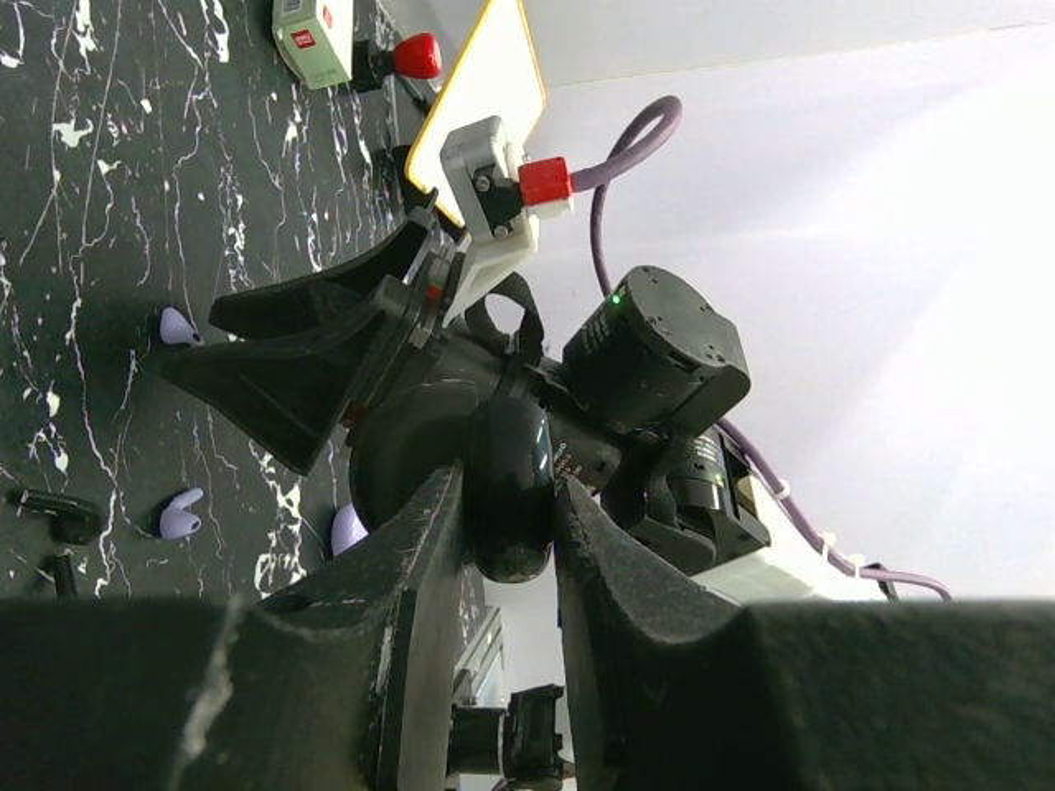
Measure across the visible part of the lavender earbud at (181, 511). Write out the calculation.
Actual size ≈ 2.1 cm
Opposite edges: (181, 493), (181, 538)
Size in the image = 538 - 493 = 45 px
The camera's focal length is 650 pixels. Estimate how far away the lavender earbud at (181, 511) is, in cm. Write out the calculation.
Depth = focal length × actual size / size in the image = 650 × 2.1 / 45 = 30.3 cm
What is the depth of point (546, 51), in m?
0.814
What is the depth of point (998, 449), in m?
0.800
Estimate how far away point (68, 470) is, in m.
0.245
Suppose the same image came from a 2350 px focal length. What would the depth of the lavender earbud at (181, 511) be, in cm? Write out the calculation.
Depth = focal length × actual size / size in the image = 2350 × 2.1 / 45 = 109.7 cm
